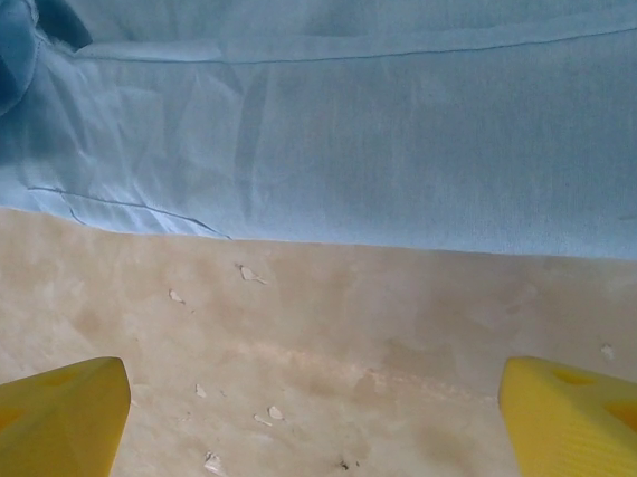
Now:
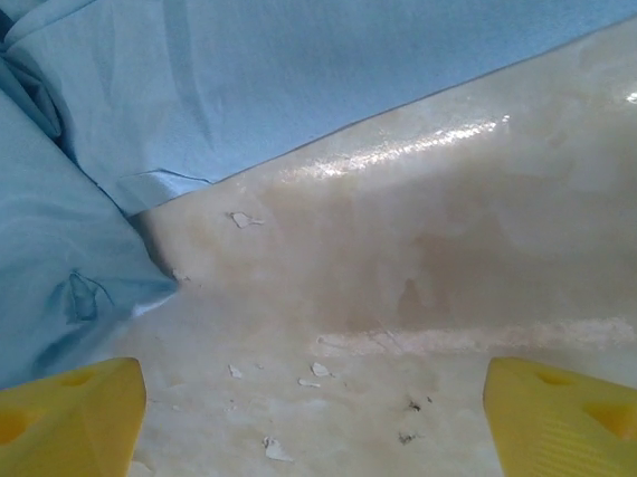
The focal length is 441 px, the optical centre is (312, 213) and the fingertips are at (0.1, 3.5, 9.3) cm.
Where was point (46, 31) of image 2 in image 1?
[124, 65]
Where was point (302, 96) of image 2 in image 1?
[336, 219]
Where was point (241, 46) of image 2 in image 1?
[300, 162]
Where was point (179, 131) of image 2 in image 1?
[224, 201]
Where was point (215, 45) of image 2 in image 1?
[278, 151]
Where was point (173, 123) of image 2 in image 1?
[222, 193]
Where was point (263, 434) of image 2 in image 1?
[207, 448]
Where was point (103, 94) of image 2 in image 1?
[162, 139]
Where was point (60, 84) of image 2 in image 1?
[119, 111]
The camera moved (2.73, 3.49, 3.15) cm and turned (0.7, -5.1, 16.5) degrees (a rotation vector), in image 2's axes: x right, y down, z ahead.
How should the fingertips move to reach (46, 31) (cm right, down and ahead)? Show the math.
Match in image 1: (124, 65)
Lens distortion: small
Without the rotation = (124, 65) rotated by (-0.7, 5.1, -16.5) degrees = (137, 128)
Parallax in y = 128 - 31 = 97 px
Pixels from centre = 128 - 213 = -85 px
Depth = (focal length * move down - pixels from centre * move ahead) / parallax = (441 * 3.49 - (-85) * 3.15) / 97 = (1539.09 - (-267.75)) / 97 = 1806.84 / 97 = 18.6 cm
Right of the camera = (x - centre x) * depth / focal length = (46 - 312) * 18.6 / 441 = -11.2 cm
Down from the camera = (y - centre y) * depth / focal length = (31 - 213) * 18.6 / 441 = -7.7 cm
Offset = (right, down, depth) - fingertips = (-11.2, -7.7, 18.6) - (0.1, 3.5, 9.3) = (-11.3, -11.2, 9.3) cm
If I closed now, would that point be between the fingertips? no
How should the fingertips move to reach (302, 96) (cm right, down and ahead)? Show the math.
Match in image 1: (336, 219)
Lens distortion: small
Without the rotation = (336, 219) rotated by (-0.7, 5.1, -16.5) degrees = (377, 212)
Parallax in y = 212 - 96 = 116 px
Pixels from centre = 212 - 213 = -1 px
Depth = (focal length * move down - pixels from centre * move ahead) / parallax = (441 * 3.49 - (-1) * 3.15) / 116 = (1539.09 - (-3.15)) / 116 = 1542.24 / 116 = 13.3 cm
Right of the camera = (x - centre x) * depth / focal length = (302 - 312) * 13.3 / 441 = -0.3 cm
Down from the camera = (y - centre y) * depth / focal length = (96 - 213) * 13.3 / 441 = -3.5 cm
Offset = (right, down, depth) - fingertips = (-0.3, -3.5, 13.3) - (0.1, 3.5, 9.3) = (-0.4, -7.0, 4.0) cm
If I closed now, would that point be between the fingertips? no
